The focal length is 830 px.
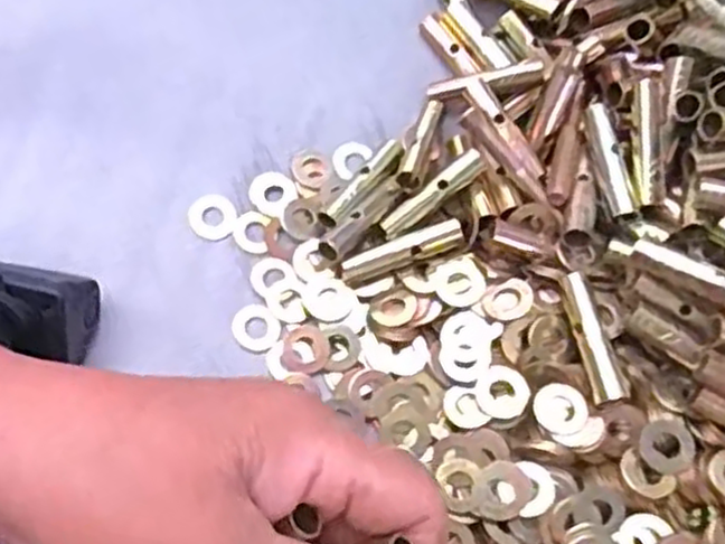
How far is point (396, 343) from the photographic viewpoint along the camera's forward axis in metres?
0.290

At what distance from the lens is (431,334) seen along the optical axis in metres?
0.291

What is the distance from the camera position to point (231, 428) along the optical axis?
0.656ft

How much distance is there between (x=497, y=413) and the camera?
0.919ft

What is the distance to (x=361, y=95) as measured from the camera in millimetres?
330

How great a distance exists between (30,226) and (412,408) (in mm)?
149

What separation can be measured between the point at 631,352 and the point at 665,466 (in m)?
0.039

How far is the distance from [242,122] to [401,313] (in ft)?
0.319

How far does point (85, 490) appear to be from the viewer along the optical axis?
0.183 metres

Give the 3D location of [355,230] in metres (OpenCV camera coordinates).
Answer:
(-0.003, -0.015, 0.294)

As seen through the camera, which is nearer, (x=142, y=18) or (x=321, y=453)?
(x=321, y=453)

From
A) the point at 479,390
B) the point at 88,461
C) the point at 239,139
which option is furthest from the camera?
the point at 239,139

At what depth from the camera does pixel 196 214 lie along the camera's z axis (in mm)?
298

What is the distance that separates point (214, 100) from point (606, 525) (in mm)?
203

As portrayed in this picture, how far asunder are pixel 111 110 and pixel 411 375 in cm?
14.9

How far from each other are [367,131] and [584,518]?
15.7 centimetres

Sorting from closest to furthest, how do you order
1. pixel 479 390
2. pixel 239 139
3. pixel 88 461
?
pixel 88 461 < pixel 479 390 < pixel 239 139

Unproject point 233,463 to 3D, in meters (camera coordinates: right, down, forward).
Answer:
(-0.031, 0.046, 0.195)

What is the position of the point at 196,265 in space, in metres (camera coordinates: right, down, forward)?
(-0.060, -0.002, 0.292)

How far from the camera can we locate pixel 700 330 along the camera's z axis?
0.917 ft

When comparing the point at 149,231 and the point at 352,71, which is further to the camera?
the point at 352,71

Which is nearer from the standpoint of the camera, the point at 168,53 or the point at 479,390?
the point at 479,390

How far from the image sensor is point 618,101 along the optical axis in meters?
0.309
